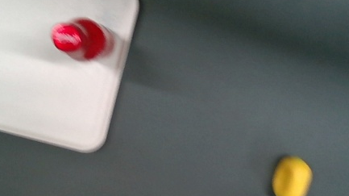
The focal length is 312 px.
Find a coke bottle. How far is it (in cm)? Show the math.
Position in the image: (77, 38)
Endpoints: (82, 18), (82, 60)
Apparent size = 60 - 18 = 42 px
Real size ≈ 4.6 cm
Depth = focal length × real size / apparent size = 312 × 4.6 / 42 = 34.2 cm
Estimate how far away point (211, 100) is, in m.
0.506
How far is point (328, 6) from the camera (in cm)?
48.2
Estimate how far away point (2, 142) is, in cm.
49.8
